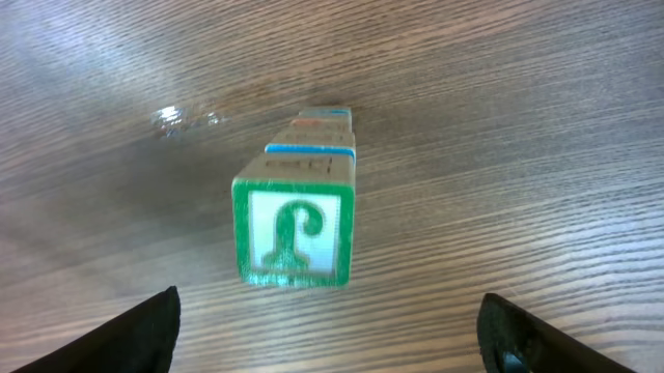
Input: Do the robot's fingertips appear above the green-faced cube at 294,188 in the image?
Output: no
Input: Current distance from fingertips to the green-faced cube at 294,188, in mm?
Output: ~38 millimetres
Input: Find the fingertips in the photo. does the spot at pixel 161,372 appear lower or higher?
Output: lower
